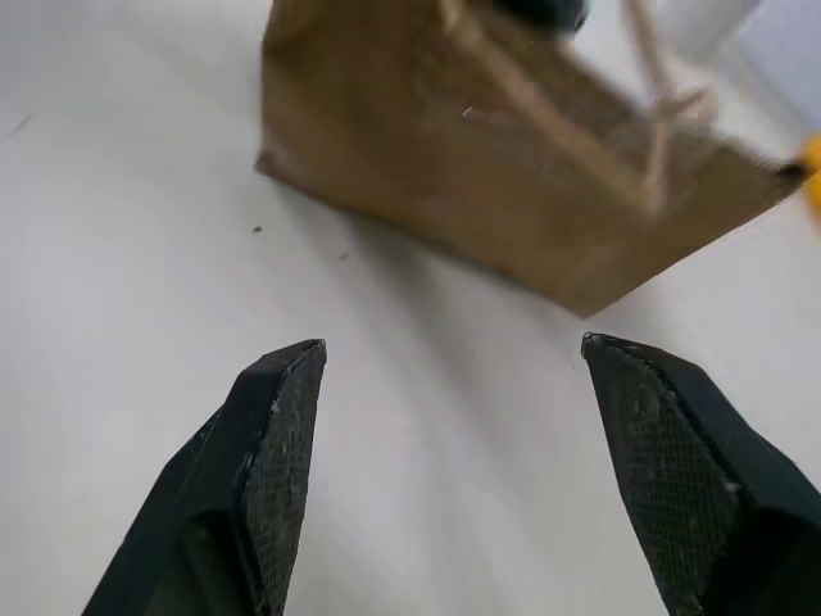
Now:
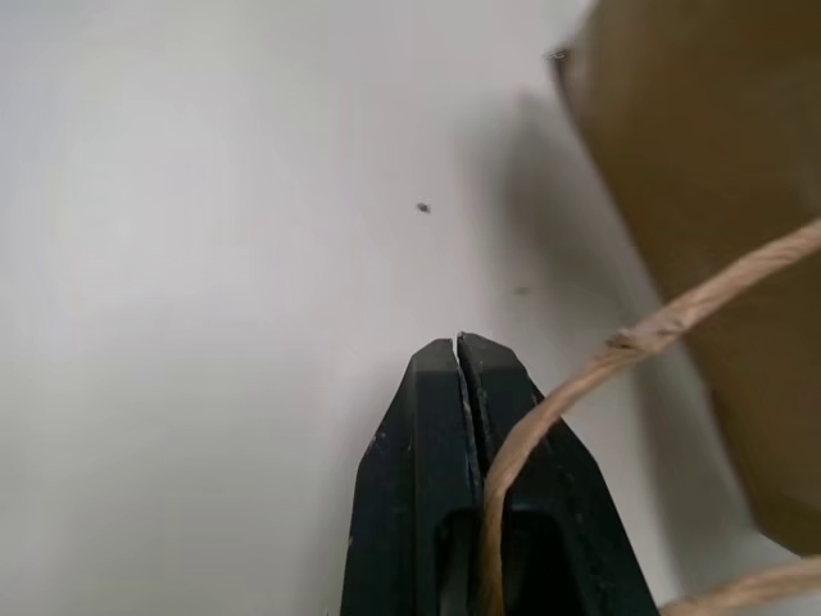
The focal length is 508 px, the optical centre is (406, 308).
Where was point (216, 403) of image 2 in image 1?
[157, 375]
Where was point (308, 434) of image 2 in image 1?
[218, 374]
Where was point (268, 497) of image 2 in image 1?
[204, 413]
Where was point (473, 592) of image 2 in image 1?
on the gripper
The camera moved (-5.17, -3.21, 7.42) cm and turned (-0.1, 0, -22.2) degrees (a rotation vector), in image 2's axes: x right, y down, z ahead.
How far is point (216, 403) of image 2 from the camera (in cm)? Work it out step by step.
In image 1: (157, 375)
Lens distortion: small
Corrected for the turn = (157, 375) rotated by (0.1, 0, 22.2) degrees = (150, 275)
Shift in y = 275 - 403 = -128 px
Pixels from centre = 275 - 308 = -33 px
Depth = (focal length · move down - pixels from centre · move ahead) / shift = (508 · (-3.21) - (-33) · 7.42) / (-128) = (-1630.68 - (-244.86)) / (-128) = -1385.82 / (-128) = 10.8 cm
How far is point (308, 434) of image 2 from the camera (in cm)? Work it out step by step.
In image 1: (218, 374)
Lens distortion: small
Corrected for the turn = (218, 374) rotated by (0.1, 0, 22.2) degrees = (207, 297)
Shift in y = 297 - 434 = -137 px
Pixels from centre = 297 - 308 = -11 px
Depth = (focal length · move down - pixels from centre · move ahead) / shift = (508 · (-3.21) - (-11) · 7.42) / (-137) = (-1630.68 - (-81.62)) / (-137) = -1549.06 / (-137) = 11.3 cm
